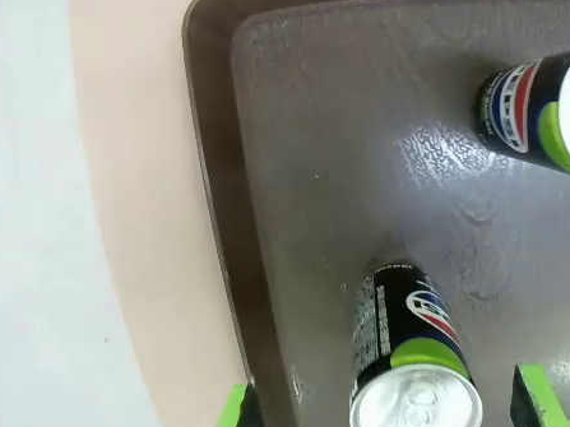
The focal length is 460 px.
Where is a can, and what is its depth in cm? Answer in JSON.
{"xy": [416, 405], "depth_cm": 17.0}
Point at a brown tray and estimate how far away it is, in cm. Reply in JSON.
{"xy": [333, 87], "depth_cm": 25.0}
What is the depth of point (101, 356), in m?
0.31
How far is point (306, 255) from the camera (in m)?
0.28
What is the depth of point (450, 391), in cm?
16.8
